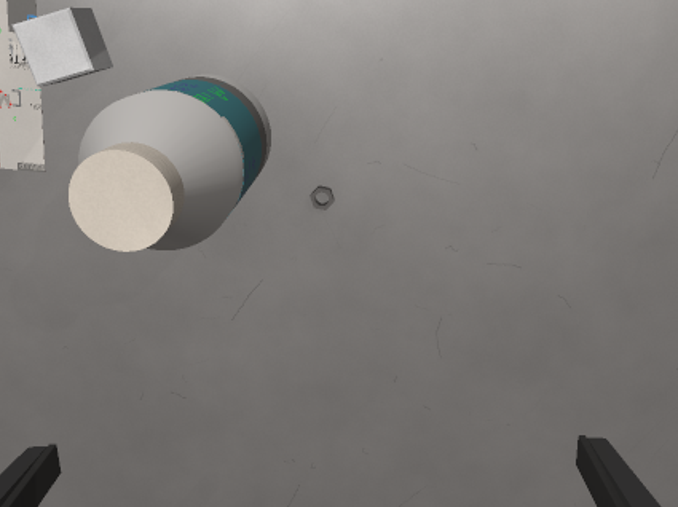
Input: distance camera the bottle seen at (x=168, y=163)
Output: about 212 mm
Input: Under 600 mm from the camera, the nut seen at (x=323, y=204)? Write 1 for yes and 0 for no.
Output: 1
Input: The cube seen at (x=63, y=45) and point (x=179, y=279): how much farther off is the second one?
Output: about 56 mm
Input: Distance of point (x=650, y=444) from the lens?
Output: about 360 mm
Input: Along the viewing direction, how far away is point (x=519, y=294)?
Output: about 338 mm
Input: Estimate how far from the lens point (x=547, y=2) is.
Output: about 297 mm
